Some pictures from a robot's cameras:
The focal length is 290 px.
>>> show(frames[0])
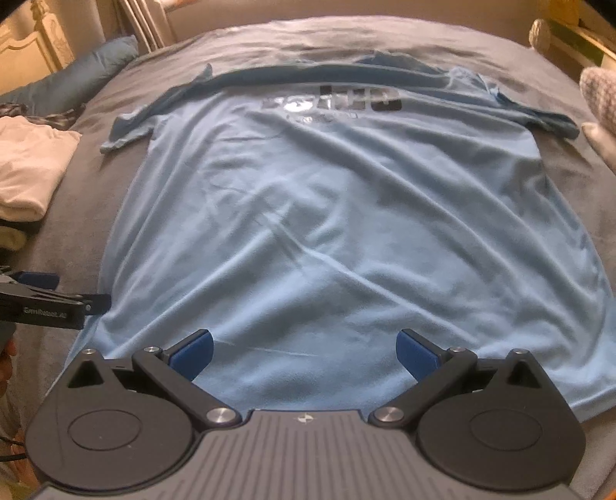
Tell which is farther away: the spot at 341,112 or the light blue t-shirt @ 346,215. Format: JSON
{"value": "spot at 341,112"}

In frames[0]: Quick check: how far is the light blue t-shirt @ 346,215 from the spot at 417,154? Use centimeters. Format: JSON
{"value_cm": 9.6}

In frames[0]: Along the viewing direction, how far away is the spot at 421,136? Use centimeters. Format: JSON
{"value_cm": 24.5}

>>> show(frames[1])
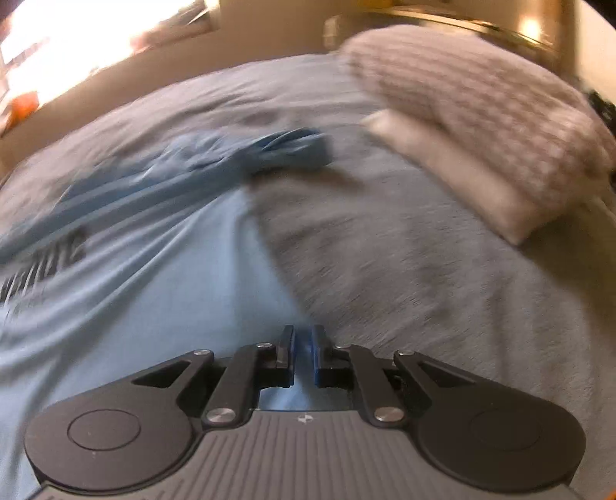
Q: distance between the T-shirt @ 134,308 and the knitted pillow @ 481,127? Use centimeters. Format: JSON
{"value_cm": 28.3}

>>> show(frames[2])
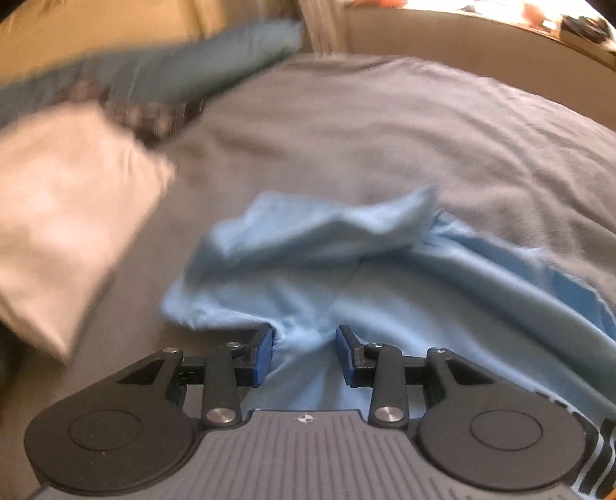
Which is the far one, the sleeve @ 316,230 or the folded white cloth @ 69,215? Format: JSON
{"value": "folded white cloth"}

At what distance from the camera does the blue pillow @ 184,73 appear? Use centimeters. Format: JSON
{"value_cm": 47.1}

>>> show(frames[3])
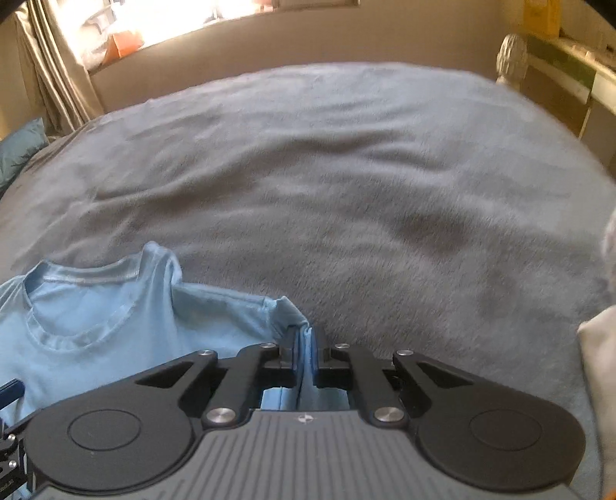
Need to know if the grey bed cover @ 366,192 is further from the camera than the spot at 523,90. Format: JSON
{"value": false}

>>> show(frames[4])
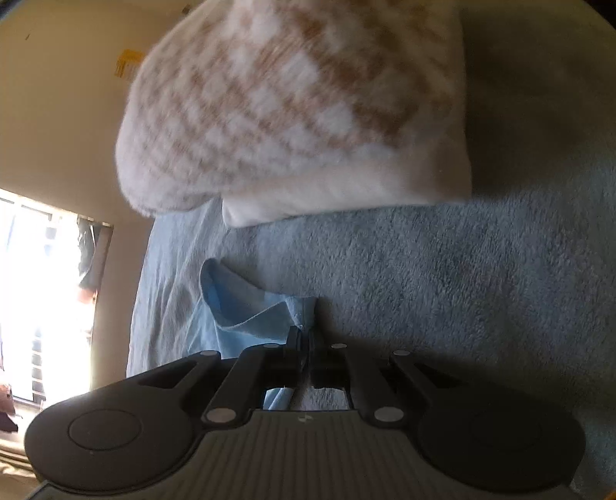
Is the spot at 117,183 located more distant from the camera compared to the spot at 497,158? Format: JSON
{"value": true}

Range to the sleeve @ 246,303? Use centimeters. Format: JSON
{"value_cm": 18.9}

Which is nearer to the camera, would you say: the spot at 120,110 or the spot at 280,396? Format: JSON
{"value": "spot at 280,396"}

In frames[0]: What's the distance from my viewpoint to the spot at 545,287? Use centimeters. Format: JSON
{"value_cm": 15.8}

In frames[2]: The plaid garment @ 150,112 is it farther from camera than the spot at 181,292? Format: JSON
{"value": true}

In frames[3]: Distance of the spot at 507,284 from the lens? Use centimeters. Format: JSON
{"value_cm": 16.2}

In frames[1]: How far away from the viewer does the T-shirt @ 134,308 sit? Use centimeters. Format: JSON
{"value_cm": 17.4}

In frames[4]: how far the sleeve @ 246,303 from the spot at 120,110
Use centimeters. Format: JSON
{"value_cm": 151.7}

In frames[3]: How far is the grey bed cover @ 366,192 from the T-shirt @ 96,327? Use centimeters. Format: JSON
{"value_cm": 24.4}

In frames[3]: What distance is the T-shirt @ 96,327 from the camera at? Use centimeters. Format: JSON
{"value_cm": 17.5}

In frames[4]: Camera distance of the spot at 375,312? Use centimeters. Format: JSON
{"value_cm": 12.3}

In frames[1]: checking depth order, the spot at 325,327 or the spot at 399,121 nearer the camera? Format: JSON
{"value": "spot at 325,327"}

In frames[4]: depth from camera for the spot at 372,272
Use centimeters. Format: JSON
{"value_cm": 13.0}

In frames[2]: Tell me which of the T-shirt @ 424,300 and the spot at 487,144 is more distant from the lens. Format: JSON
{"value": "spot at 487,144"}

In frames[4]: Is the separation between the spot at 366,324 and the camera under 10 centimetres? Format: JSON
{"value": false}

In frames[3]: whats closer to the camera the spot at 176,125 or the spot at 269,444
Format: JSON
{"value": "spot at 269,444"}

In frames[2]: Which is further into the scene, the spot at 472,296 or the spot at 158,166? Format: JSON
{"value": "spot at 158,166"}

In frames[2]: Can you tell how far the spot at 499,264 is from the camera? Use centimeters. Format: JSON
{"value_cm": 16.7}

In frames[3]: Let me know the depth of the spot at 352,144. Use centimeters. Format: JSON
{"value_cm": 27.3}

